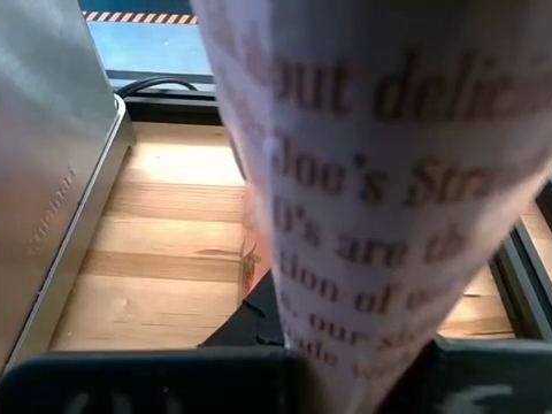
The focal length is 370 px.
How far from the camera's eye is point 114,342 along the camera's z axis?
20.2cm

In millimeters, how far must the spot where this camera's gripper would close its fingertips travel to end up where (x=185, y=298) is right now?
132

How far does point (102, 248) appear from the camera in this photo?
0.778ft

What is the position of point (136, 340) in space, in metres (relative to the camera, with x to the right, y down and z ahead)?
(-0.077, 0.074, 0.204)

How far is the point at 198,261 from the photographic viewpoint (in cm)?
23.6

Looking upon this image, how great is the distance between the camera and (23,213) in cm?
16.9

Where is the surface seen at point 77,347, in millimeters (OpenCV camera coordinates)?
(-108, 77, 199)

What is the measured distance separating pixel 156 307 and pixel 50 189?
0.087 metres

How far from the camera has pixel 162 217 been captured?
25.4 centimetres

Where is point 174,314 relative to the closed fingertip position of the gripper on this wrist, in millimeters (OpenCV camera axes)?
(-67, 43, 105)

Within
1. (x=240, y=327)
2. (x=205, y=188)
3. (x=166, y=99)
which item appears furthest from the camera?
(x=166, y=99)

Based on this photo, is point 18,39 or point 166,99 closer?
point 18,39

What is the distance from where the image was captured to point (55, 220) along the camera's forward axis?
194 mm

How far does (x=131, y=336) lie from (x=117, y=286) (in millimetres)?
33

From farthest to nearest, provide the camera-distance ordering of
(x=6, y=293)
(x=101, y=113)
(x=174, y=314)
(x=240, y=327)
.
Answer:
(x=101, y=113) → (x=174, y=314) → (x=6, y=293) → (x=240, y=327)

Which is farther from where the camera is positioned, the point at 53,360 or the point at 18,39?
the point at 18,39

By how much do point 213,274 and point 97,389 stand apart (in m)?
0.199

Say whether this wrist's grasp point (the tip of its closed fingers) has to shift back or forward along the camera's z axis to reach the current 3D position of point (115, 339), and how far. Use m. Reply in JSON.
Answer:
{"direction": "forward", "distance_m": 0.094}

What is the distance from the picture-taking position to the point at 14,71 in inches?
6.33

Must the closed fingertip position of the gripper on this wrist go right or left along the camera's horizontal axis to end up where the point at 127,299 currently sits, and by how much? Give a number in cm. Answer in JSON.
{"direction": "left", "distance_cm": 9.6}

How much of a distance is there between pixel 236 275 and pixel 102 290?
0.080 metres

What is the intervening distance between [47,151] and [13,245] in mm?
52

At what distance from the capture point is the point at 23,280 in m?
0.169

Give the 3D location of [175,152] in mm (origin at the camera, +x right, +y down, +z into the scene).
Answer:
(-80, -43, 293)

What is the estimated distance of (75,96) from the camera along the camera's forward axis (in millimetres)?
211

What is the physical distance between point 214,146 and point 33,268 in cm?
16.1

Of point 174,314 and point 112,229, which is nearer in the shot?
point 174,314
